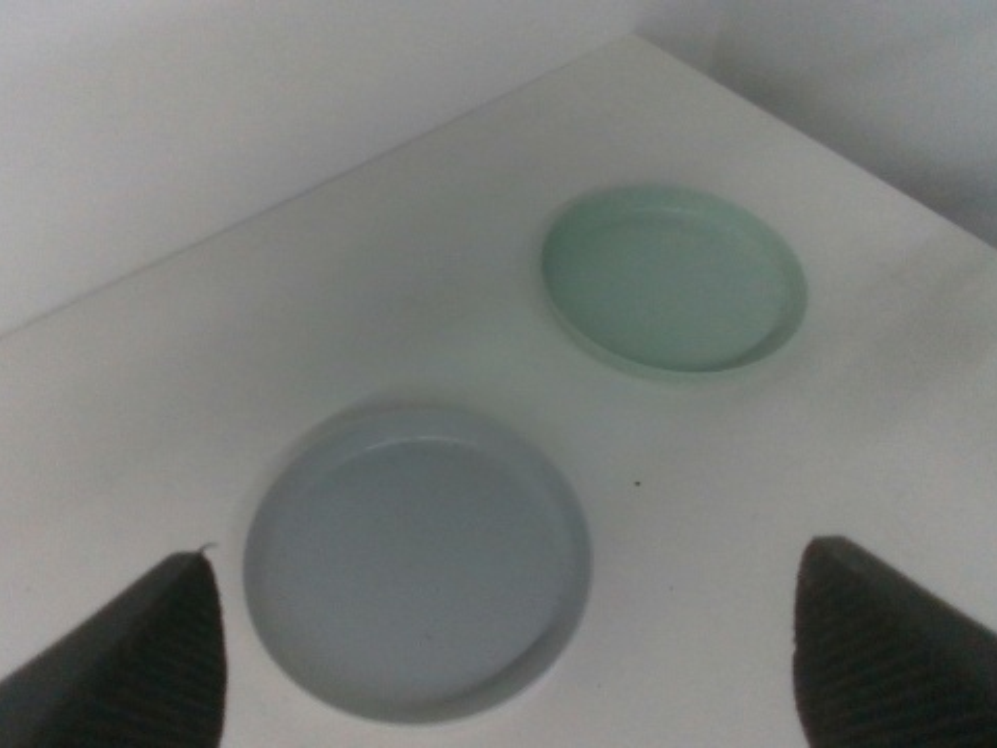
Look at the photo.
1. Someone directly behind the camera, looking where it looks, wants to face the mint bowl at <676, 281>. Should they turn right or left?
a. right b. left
a
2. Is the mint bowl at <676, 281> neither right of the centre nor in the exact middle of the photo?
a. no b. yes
a
